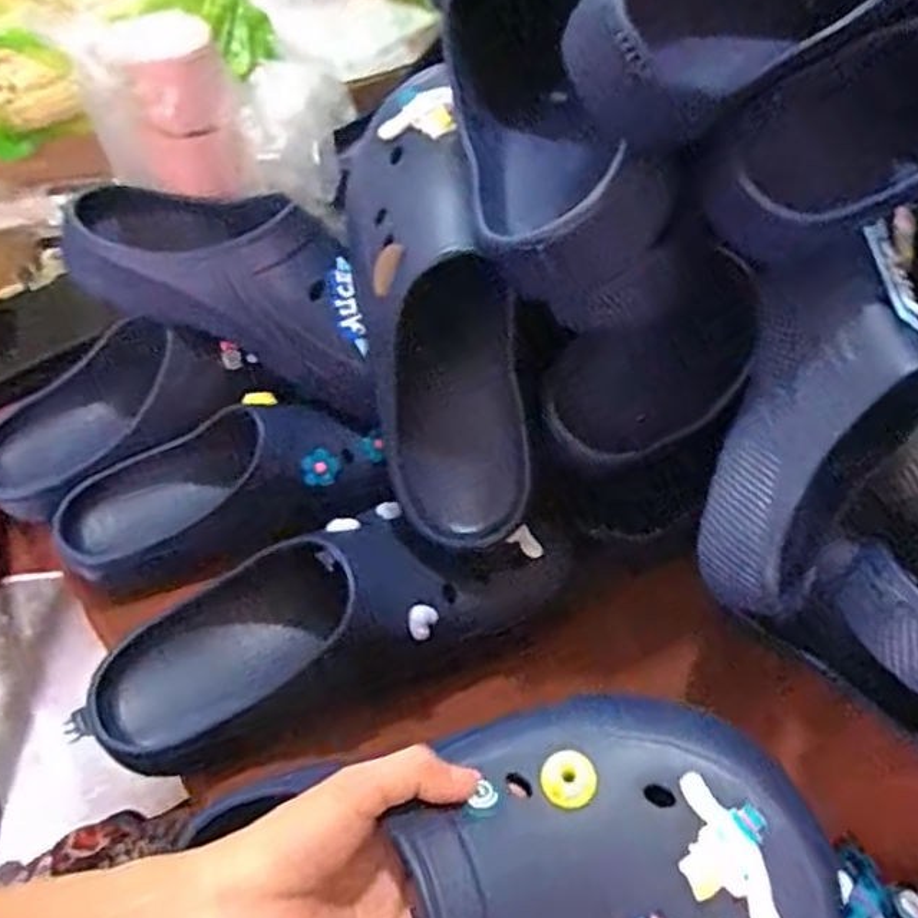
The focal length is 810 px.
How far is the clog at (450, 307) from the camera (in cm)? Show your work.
Edge pixels: (403, 85), (490, 550)
Real size ≈ 28.0 cm
Apparent size = √((490 - 403)² + (550 - 85)²) = 473 px
Distance = focal length × real size / apparent size = 810 × 28.0 / 473 = 47.9 cm
